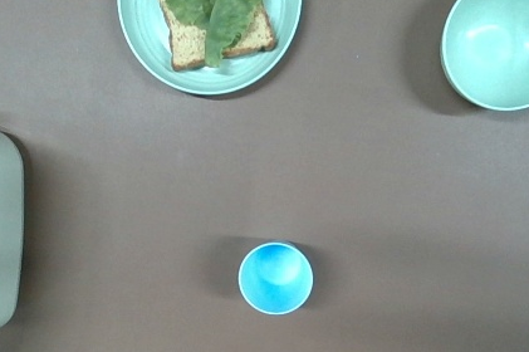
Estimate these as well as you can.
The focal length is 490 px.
Would the plate at (143,23) get closer to the centre if the camera's view shifted right?
Answer: no
Which way should the camera pan to push the plate at (143,23) out of the frame as quickly as possible: right or left?
Answer: right
